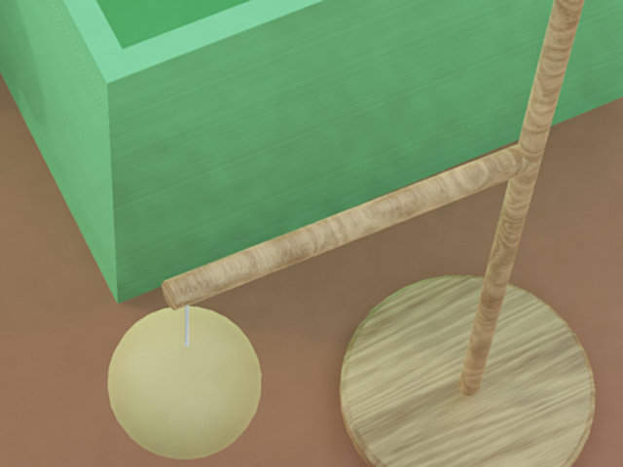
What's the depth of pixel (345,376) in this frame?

Depth: 122.0 centimeters.

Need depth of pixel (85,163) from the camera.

Close to 118.0 centimeters.

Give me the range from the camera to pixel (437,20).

Depth: 115.0 centimeters.

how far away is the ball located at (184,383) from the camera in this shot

I'd estimate 98.9 centimeters.

